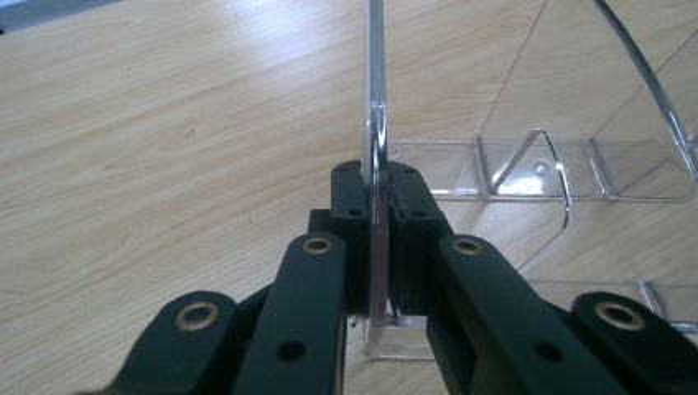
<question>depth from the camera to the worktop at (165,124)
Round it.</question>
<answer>roughly 27 centimeters</answer>
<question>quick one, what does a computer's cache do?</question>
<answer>It keeps frequently used data close at hand so it can be accessed faster.</answer>
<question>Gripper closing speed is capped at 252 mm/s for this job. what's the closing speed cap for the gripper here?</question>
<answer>It's capped at 252 mm/s.</answer>
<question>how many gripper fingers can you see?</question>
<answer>There are two gripper fingers in view.</answer>
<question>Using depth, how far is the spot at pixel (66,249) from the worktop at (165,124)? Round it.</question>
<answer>roughly 11 centimeters</answer>
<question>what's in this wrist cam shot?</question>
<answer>A black two-finger gripper is closed on an upright panel of a clear plastic rack or holder sitting on a light wood-grain surface.</answer>
